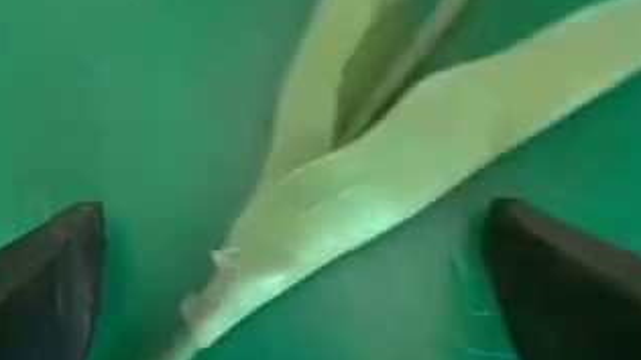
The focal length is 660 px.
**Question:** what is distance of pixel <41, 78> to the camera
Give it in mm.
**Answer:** about 112 mm

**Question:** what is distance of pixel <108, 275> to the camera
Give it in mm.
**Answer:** about 106 mm

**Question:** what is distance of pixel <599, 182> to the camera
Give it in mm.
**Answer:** about 118 mm

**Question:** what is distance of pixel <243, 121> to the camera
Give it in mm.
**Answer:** about 112 mm

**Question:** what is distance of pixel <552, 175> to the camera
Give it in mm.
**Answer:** about 118 mm

